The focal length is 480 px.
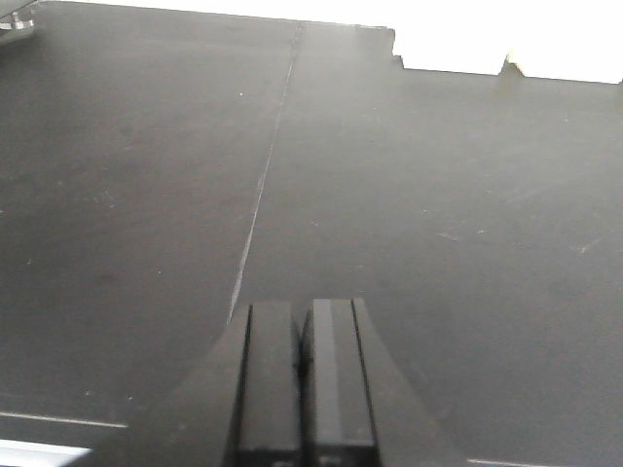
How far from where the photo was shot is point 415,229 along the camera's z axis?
37.0 centimetres

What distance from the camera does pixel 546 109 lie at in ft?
1.879

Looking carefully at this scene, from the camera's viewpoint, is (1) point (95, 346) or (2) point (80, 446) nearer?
(2) point (80, 446)

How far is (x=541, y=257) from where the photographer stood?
35.2 centimetres

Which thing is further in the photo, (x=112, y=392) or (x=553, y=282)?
(x=553, y=282)

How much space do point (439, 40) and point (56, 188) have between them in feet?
1.617

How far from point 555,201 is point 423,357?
22.1 centimetres

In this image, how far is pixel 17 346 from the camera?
26.6 centimetres

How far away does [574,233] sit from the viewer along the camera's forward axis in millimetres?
378

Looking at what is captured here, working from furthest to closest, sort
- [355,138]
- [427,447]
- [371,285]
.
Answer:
[355,138]
[371,285]
[427,447]

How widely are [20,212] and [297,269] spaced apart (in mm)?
212

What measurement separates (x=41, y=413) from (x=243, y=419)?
8.23 inches

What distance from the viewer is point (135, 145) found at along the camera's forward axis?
45.0cm

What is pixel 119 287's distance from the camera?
0.304 metres

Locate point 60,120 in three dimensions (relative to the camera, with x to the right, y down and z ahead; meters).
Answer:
(-0.238, -0.091, 0.480)

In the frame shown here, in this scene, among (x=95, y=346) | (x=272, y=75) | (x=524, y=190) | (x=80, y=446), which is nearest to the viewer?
(x=80, y=446)

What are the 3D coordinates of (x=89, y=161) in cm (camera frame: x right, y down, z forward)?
(-18.4, -4.4, 42.1)

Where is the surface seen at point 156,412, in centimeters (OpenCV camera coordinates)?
(-2.2, 3.1, 7.4)

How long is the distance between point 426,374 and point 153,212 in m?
0.228

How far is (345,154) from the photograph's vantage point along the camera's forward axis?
45.9cm

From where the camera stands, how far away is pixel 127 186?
39.5cm

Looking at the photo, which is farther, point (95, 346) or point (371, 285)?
point (371, 285)

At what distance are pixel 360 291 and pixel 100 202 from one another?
0.212 meters
